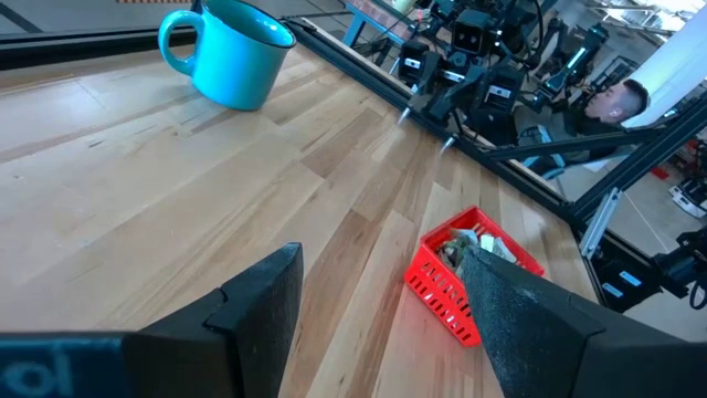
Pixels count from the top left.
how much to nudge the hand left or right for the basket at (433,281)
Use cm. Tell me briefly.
For the basket at (433,281): 6.3 centimeters to the right.
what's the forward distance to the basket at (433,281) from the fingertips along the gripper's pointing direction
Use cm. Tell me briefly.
Roughly 19.9 centimeters.
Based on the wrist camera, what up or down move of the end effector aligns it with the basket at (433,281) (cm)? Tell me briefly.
Offset is 13.2 centimeters down.
